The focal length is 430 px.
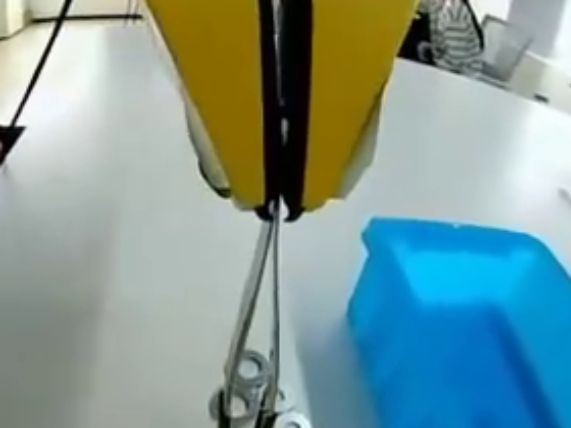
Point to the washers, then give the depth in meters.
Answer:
(237, 406), 0.157 meters

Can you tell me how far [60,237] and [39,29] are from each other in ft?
14.510

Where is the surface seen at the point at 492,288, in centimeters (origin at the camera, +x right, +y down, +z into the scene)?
(12.1, 3.9, 22.8)

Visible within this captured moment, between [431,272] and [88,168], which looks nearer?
[431,272]

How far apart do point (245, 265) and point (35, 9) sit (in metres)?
4.701

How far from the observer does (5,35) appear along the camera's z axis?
3159mm

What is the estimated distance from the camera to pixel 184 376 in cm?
16.4

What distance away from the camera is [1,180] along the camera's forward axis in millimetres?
247

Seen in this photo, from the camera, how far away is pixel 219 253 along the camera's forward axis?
0.754 ft

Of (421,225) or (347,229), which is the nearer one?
(421,225)

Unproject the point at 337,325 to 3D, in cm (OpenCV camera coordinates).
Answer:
(2.6, 5.4, 20.6)

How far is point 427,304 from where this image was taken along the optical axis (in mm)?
221

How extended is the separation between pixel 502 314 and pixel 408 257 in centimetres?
8.5

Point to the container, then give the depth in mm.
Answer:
[510,410], 179 mm

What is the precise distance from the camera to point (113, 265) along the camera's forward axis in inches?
8.11

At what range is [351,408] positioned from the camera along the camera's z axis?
0.552 ft

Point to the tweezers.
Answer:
(249, 302)

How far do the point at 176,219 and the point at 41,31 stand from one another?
4307mm

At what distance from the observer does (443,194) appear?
350 millimetres

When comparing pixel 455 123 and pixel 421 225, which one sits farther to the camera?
pixel 455 123
